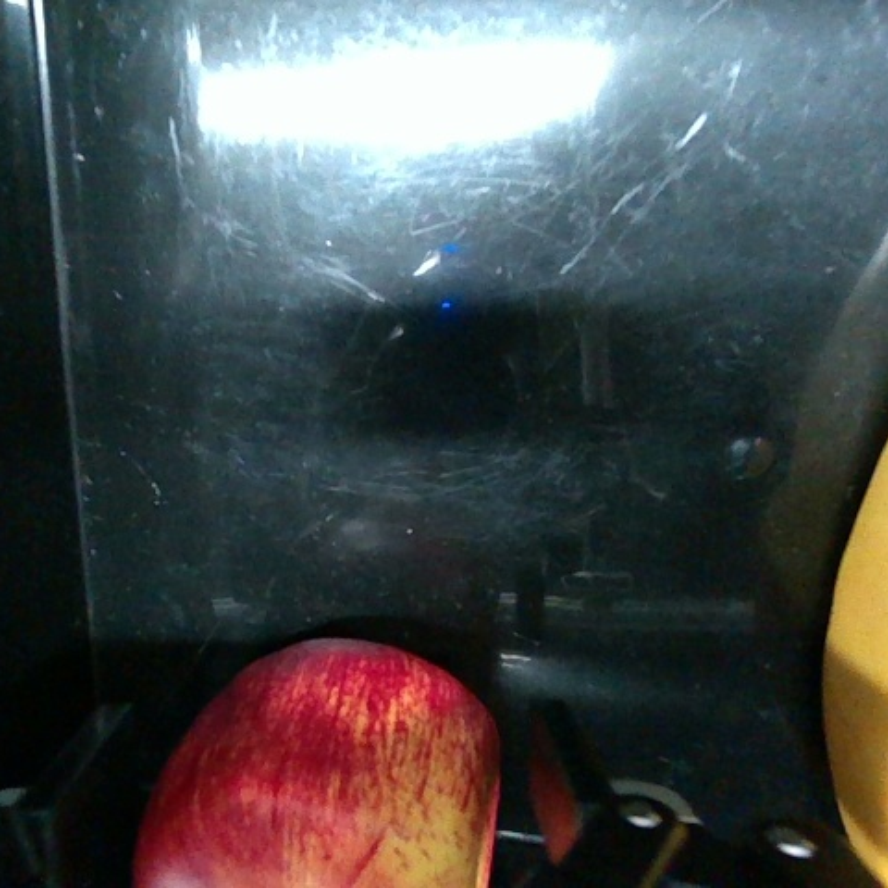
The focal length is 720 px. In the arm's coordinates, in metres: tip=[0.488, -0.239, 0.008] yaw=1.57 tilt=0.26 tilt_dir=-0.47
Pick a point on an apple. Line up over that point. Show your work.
Apple: at (324, 763)
Going straight down, the gripper lands at: (346, 686)
Error right in the picture: about 0.004 m
Error up in the picture: about 0.015 m (as if seen from straight overhead; perspective puts the point's pixel below the landing spot)
Picture right, in the arm's axes = (cos(yaw), sin(yaw)) = (cos(1.57), sin(1.57)) = (0.001, 1.000)
Picture up, in the arm's axes = (-sin(yaw), cos(yaw)) = (-1.000, 0.001)
Move = error right * picture right + error up * picture up = 0.004 * (0.001, 1.000) + 0.015 * (-1.000, 0.001) = (-0.015, 0.004) m
Target = tip + move = (0.488, -0.239) + (-0.015, 0.004) = (0.473, -0.235) m
Distance to move = sqrt((-0.015)^2 + 0.004^2) = 0.016 m
Already lined up (within 0.02 m)? 0.016 < 0.02, so yes
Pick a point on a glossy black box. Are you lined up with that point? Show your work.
Glossy black box: at (394, 370)
Going straight down, the gripper lands at: (346, 686)
Error right in the picture: about 0.013 m
Error up in the picture: about 0.079 m
Picture right, in the arm's axes = (cos(yaw), sin(yaw)) = (cos(1.57), sin(1.57)) = (0.001, 1.000)
Picture up, in the arm's axes = (-sin(yaw), cos(yaw)) = (-1.000, 0.001)
Move = error right * picture right + error up * picture up = 0.013 * (0.001, 1.000) + 0.079 * (-1.000, 0.001) = (-0.079, 0.013) m
Target = tip + move = (0.488, -0.239) + (-0.079, 0.013) = (0.409, -0.226) m
Distance to move = sqrt((-0.079)^2 + 0.013^2) = 0.080 m
Lined up (within 0.02 m)? 0.080 >= 0.02, so no
